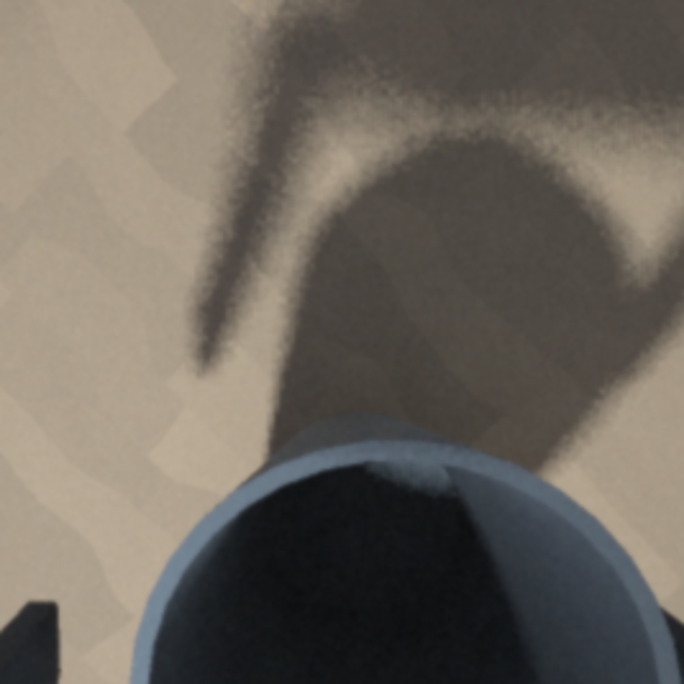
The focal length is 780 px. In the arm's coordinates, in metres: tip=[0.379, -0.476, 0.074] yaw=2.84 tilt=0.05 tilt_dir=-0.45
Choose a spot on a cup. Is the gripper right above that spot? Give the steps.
Cup: pixel (403, 657)
Going straight down, the gripper lands at: (331, 514)
Gap right in the picture ≈ 0.018 m
Gap up in the picture ≈ -0.030 m
Picture right, in the arm's axes = (cos(yaw), sin(yaw)) = (cos(2.84), sin(2.84)) = (-0.955, 0.297)
Picture up, in the arm's axes = (-sin(yaw), cos(yaw)) = (-0.297, -0.955)
Move = gap right × picture right + gap up × picture up = 0.018 × (-0.955, 0.297) + (-0.030) × (-0.297, -0.955) = (-0.008, 0.034) m
New position = tip + move = (0.379, -0.476) + (-0.008, 0.034) = (0.371, -0.442) m
Distance to move = √((-0.008)² + 0.034²) = 0.035 m
Lined up (within 0.02 m)? 0.035 ≥ 0.02, so no
